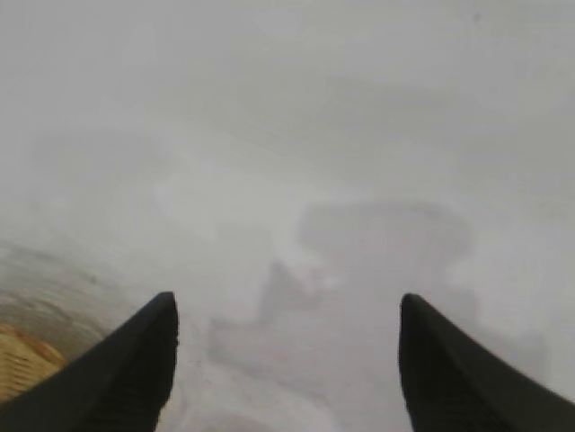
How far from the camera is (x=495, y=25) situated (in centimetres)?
24.3

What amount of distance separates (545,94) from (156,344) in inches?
8.68

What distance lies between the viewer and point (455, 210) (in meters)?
0.230

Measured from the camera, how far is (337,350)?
227 millimetres

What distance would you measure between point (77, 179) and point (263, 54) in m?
0.133

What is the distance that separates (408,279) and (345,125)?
8.7cm

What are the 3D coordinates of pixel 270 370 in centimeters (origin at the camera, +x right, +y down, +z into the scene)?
(-1.0, 8.2, 23.1)

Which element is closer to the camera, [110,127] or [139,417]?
[139,417]

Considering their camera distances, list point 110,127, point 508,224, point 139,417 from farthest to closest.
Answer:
1. point 110,127
2. point 508,224
3. point 139,417

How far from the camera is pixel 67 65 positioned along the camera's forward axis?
0.293 metres

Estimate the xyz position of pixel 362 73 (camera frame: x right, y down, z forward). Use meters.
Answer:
(0.039, -0.073, 0.253)

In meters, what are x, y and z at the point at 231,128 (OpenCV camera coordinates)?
(-0.034, -0.044, 0.263)

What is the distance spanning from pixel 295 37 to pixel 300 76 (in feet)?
0.079

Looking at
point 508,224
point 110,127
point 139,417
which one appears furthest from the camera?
point 110,127

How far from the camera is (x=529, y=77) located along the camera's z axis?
0.770 feet

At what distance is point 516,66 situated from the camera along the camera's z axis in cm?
23.7

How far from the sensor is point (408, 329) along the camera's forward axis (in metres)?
0.112

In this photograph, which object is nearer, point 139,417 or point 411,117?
point 139,417

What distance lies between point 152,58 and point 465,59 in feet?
0.592

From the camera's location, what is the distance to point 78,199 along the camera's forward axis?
0.898 ft

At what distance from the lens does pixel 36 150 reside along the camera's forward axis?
286 millimetres

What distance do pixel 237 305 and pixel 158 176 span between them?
88mm
